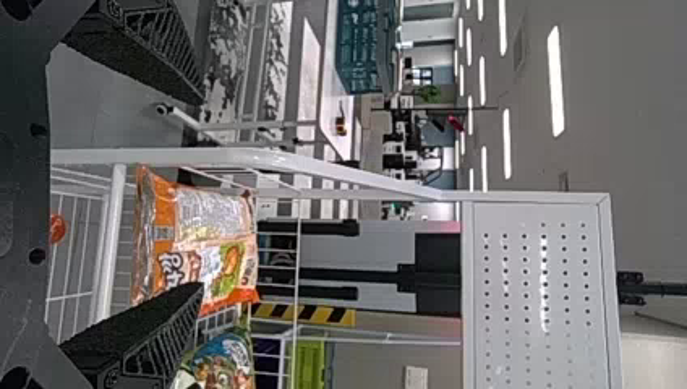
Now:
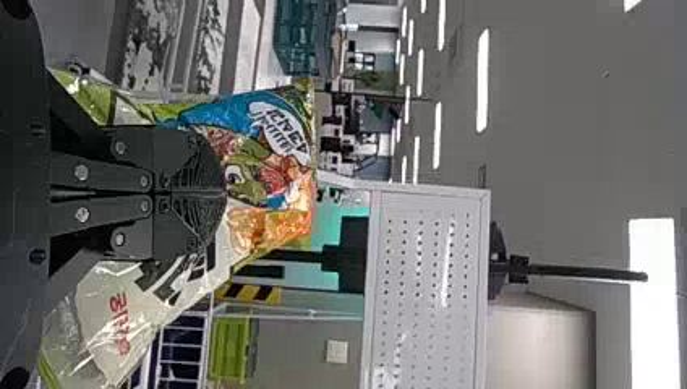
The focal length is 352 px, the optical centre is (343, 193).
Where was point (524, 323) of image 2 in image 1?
[638, 351]
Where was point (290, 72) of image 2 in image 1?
[353, 91]
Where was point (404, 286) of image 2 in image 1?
[509, 309]
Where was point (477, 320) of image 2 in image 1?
[607, 351]
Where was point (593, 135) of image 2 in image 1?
out of view
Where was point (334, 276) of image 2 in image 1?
[411, 297]
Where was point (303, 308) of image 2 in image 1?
[379, 331]
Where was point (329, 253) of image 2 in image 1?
[405, 273]
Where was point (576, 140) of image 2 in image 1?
[684, 133]
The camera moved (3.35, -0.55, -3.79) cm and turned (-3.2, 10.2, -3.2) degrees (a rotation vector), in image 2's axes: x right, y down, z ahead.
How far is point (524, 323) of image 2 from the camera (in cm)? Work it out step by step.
In image 1: (638, 351)
Lens distortion: small
With the camera's turn undone = (638, 351) rotated by (3.2, -10.2, 3.2) degrees = (532, 324)
Disparity in x = 532 - 524 = 8 px, too small to triangulate
Depth by eye ≈ 209.3 cm
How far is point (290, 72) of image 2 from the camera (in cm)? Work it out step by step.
In image 1: (353, 91)
Lens distortion: small
With the camera's turn undone = (353, 91) rotated by (3.2, -10.2, 3.2) degrees = (296, 67)
Disparity in x = 296 - 290 = 6 px, too small to triangulate
Depth by eye ≈ 187.6 cm
